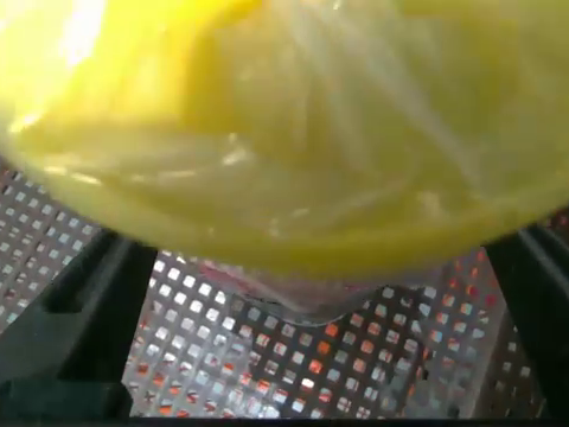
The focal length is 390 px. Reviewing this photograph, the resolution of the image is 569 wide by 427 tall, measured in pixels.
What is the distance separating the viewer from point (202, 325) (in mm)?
221

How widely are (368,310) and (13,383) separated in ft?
0.604

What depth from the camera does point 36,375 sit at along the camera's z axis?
0.219 ft

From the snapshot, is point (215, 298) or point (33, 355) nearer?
point (33, 355)

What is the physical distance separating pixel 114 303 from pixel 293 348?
0.484ft

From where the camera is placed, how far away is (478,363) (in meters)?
0.208

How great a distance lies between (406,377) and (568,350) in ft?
0.478

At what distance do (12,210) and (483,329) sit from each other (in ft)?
0.943

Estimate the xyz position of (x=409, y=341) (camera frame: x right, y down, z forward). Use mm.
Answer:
(71, 72, 217)

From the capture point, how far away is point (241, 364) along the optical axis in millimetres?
215

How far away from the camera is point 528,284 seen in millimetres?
92

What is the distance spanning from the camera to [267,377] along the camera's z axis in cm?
21.3

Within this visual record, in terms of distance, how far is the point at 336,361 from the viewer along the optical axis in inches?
8.44

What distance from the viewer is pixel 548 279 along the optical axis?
85 mm

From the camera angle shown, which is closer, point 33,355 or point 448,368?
point 33,355

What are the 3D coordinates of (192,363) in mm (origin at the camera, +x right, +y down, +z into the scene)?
(-51, 84, 214)

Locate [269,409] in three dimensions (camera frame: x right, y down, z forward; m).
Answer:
(-0.008, 0.106, 0.207)

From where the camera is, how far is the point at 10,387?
6.4cm

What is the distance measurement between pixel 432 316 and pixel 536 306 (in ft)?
0.456

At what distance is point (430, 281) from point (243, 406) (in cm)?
12.7

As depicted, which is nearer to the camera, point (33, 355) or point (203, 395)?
point (33, 355)
